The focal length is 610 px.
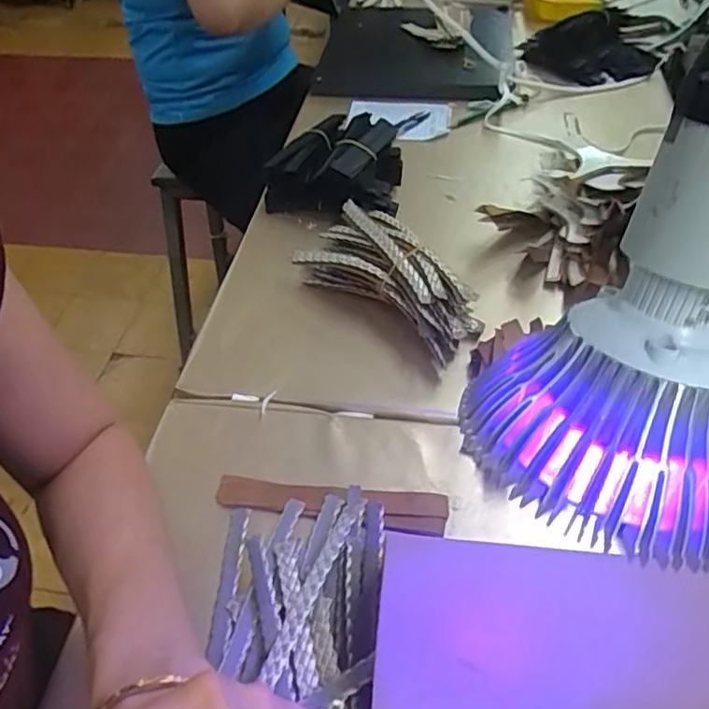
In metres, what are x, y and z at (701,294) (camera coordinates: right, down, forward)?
(0.084, -0.014, 0.149)

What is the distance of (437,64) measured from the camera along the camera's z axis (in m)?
0.916

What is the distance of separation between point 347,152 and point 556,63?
1.221 feet

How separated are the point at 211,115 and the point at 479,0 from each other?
18.48 inches

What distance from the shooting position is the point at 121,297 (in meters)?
1.538

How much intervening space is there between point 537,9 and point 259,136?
0.487 meters

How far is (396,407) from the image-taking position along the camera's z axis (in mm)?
514

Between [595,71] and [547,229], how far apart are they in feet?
1.199

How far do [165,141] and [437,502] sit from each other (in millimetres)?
870

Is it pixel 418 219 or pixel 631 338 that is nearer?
pixel 631 338

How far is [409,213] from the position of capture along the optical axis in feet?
2.378

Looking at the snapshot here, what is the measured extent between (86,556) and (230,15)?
0.704 meters

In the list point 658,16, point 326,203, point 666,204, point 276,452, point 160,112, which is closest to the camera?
point 666,204

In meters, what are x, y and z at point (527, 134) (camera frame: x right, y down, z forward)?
(0.217, -0.277, 0.773)

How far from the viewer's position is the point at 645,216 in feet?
0.502

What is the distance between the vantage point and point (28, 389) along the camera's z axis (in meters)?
0.299

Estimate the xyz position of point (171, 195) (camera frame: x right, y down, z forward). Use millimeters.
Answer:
(-334, -289, 1120)

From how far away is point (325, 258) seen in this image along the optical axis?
23.26 inches

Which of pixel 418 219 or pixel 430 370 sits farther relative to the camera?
pixel 418 219

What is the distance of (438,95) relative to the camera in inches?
33.90

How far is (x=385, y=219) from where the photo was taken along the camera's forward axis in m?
0.640

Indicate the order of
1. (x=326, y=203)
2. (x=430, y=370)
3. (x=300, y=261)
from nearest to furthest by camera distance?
1. (x=430, y=370)
2. (x=300, y=261)
3. (x=326, y=203)

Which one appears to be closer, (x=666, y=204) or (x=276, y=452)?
(x=666, y=204)
